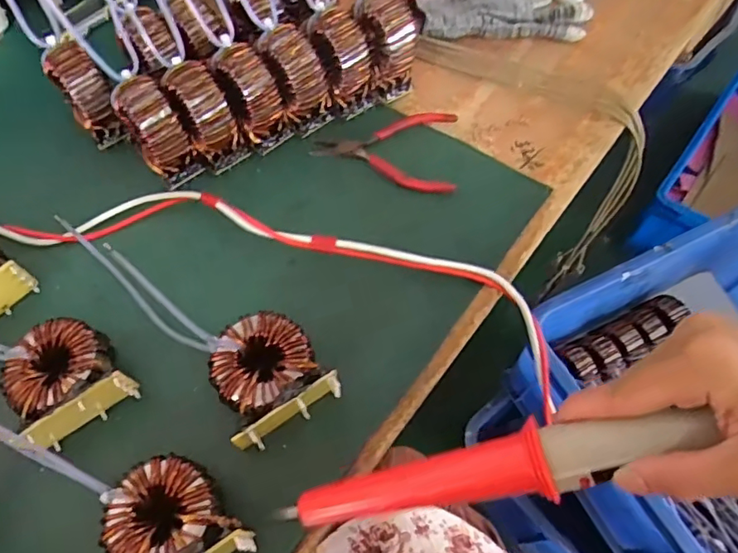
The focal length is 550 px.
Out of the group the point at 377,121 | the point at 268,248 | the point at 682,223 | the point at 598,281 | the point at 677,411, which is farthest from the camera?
the point at 682,223

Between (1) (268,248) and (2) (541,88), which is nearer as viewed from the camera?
(1) (268,248)

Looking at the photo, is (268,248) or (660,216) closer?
(268,248)

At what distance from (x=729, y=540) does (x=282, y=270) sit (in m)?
0.618

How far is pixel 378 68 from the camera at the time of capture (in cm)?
47.1

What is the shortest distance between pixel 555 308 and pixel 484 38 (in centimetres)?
34.1

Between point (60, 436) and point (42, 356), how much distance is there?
0.057 meters

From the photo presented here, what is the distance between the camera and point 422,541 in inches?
17.36

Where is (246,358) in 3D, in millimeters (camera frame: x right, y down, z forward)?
(-81, 54, 357)

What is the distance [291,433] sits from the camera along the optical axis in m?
0.368

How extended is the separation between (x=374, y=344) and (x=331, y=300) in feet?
0.156

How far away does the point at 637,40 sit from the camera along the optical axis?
53.6cm

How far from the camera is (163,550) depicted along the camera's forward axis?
0.302 m

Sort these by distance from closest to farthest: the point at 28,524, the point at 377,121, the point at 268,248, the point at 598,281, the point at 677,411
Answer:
1. the point at 677,411
2. the point at 28,524
3. the point at 268,248
4. the point at 377,121
5. the point at 598,281

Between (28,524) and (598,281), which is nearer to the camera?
(28,524)

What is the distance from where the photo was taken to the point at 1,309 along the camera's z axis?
39.7 centimetres

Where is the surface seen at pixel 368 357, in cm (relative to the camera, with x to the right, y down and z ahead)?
(-0.1, 6.2, 41.8)

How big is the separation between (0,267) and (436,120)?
0.369m

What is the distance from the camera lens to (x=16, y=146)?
510 mm

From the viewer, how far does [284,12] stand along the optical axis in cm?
46.9

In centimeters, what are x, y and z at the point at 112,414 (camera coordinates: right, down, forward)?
(-18.1, 9.7, 37.2)

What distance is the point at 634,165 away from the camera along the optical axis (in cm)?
51.6

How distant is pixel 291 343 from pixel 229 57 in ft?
0.769
